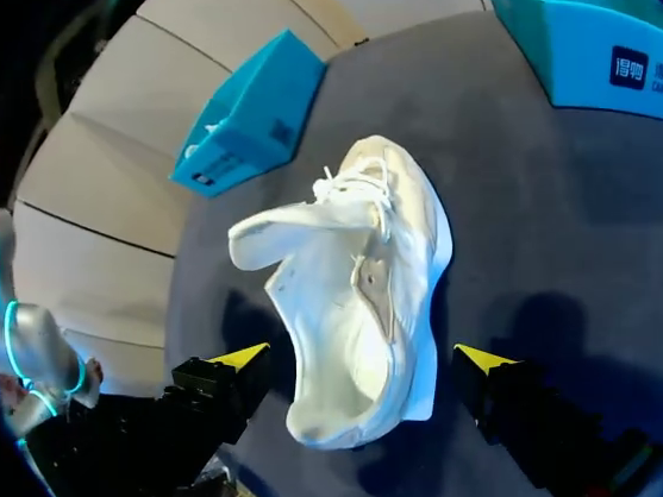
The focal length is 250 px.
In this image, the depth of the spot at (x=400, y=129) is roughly 11.5 inches.
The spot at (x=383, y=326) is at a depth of 5.4 inches.
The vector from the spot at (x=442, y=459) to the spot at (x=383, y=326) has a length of 6.6 inches.
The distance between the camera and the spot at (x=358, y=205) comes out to 6.6 inches.
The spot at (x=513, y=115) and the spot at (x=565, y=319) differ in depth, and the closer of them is the spot at (x=565, y=319).
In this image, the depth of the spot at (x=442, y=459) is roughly 6.1 inches.
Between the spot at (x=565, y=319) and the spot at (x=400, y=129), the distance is 11.3 inches.
